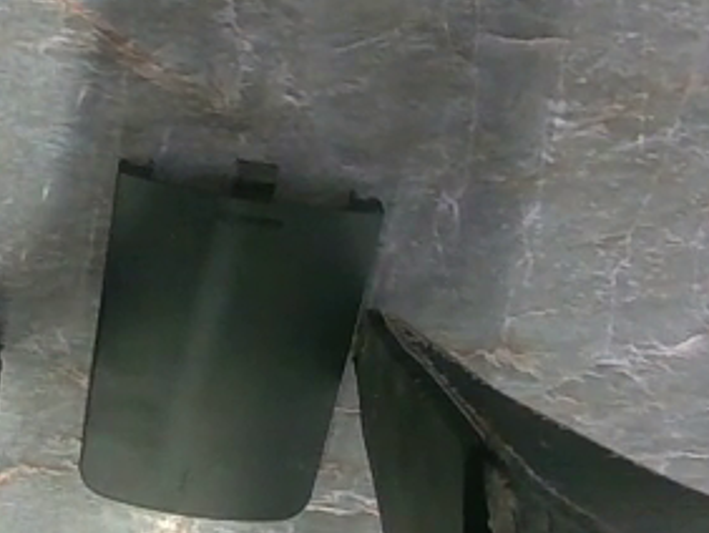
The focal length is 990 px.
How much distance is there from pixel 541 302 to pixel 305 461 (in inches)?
1.75

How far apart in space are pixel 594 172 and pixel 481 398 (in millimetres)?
50

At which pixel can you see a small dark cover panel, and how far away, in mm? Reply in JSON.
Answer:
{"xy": [232, 292], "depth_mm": 143}

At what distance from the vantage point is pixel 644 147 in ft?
0.48

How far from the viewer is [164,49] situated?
0.13 meters

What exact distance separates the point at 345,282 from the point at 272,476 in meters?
0.04

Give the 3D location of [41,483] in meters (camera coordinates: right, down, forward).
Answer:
(-0.052, 0.037, 0.160)

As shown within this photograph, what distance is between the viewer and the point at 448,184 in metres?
0.15

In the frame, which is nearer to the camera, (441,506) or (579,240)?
(441,506)

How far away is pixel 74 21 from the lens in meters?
0.13

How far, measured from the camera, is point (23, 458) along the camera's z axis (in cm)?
15.8

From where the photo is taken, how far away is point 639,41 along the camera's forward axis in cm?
14.0

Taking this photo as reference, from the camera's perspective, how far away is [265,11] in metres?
0.13

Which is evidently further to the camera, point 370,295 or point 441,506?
point 370,295

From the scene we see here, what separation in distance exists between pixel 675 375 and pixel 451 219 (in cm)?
4.6

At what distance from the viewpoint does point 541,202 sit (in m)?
0.15

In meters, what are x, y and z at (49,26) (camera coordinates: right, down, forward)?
(-0.041, -0.033, 0.128)

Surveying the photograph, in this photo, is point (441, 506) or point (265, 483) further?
point (265, 483)
